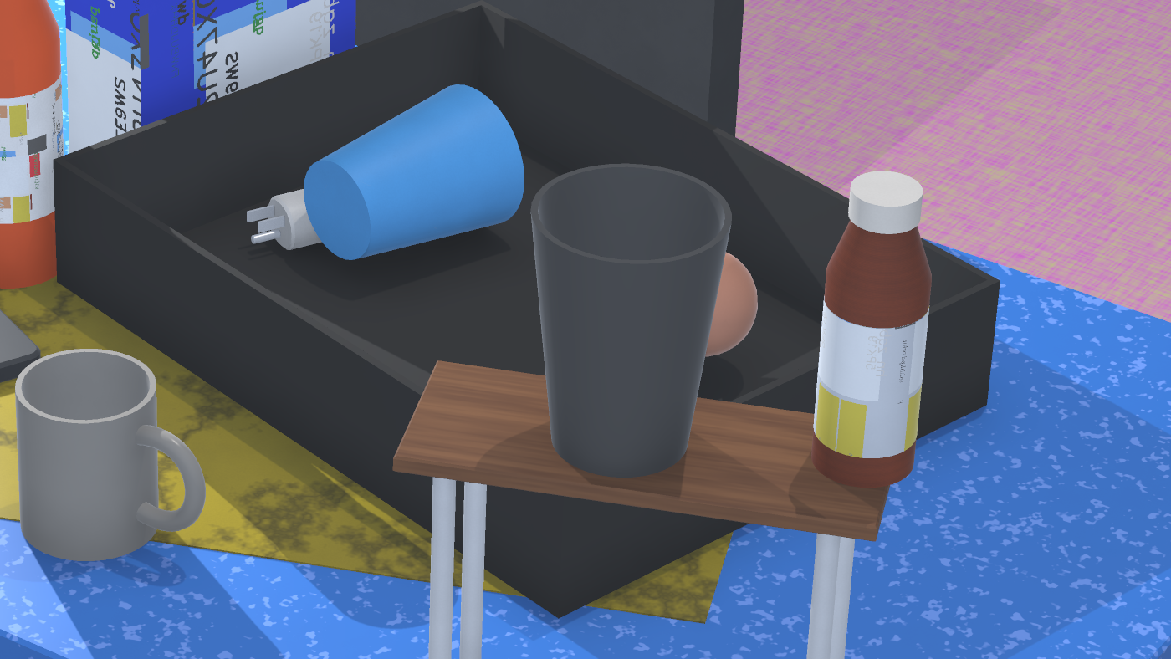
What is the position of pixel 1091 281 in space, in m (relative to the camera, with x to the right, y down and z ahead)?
(0.472, -0.045, 3.805)

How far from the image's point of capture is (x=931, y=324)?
205.0cm

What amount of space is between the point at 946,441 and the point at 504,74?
38.7cm

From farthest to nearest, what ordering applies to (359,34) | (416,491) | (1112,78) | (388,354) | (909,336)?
(1112,78)
(359,34)
(388,354)
(416,491)
(909,336)

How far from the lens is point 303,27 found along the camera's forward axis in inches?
89.10

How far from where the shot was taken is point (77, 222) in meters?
2.15

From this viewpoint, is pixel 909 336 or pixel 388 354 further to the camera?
pixel 388 354

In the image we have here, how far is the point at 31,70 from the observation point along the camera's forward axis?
83.21 inches

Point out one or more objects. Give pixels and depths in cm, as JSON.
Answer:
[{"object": "cup", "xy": [417, 177], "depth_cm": 216.7}, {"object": "bottle", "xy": [873, 337], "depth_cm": 169.9}]

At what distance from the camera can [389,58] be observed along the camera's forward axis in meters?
2.28

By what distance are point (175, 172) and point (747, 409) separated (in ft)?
1.71

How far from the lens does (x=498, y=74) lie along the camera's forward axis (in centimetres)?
232.6

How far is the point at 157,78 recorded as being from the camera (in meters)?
2.19

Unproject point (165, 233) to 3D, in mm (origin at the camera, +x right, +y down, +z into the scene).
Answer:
(-215, -49, 2086)

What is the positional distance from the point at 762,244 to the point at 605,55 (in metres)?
1.49

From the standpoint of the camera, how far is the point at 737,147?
2189mm

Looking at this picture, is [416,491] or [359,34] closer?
[416,491]

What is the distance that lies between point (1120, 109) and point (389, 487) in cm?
220.5
